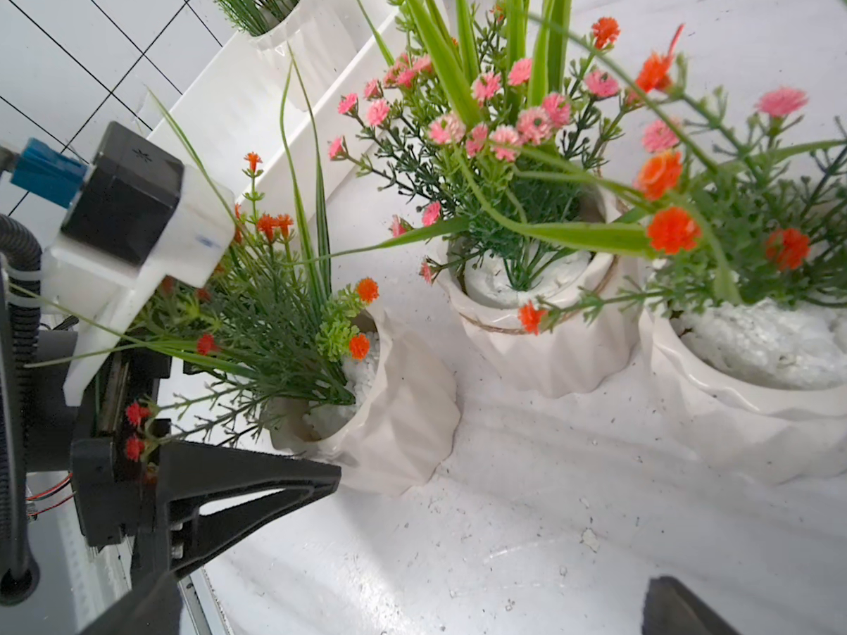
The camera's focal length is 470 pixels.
Operator: Scanning the camera image from right to left, does the potted gypsophila @ (796, 327) show up earlier than the gripper?
Robot: yes
Operator: Does the potted gypsophila @ (796, 327) come before or after the image centre in a right-to-left scan?
Robot: before
